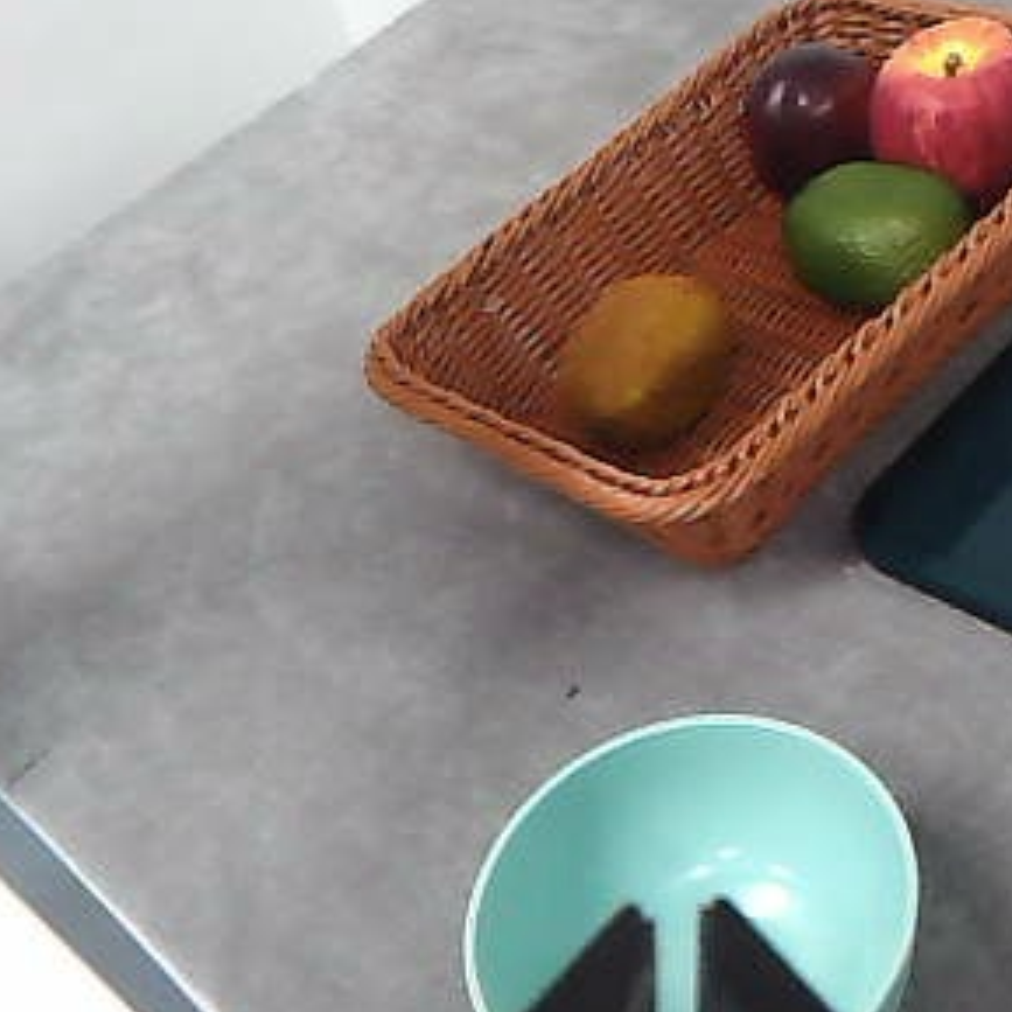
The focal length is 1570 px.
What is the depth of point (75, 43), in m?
1.460
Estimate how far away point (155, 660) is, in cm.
60.8
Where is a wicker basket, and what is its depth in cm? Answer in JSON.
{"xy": [534, 355], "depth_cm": 64.4}
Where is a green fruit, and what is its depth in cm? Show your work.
Position in the image: (880, 229)
Edges: (804, 283), (930, 171)
Apparent size = √((930 − 804)² + (283 − 171)²) = 169 px
Physical size ≈ 6.2 cm
Distance = focal length × physical size / apparent size = 1570 × 6.2 / 169 = 57.6 cm
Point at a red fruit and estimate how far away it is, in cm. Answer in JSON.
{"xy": [964, 103], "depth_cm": 58.7}
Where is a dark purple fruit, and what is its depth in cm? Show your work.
Position in the image: (810, 110)
Edges: (752, 137), (875, 79)
Apparent size = √((875 − 752)² + (137 − 79)²) = 136 px
Physical size ≈ 5.5 cm
Distance = focal length × physical size / apparent size = 1570 × 5.5 / 136 = 63.5 cm
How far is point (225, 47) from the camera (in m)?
1.556
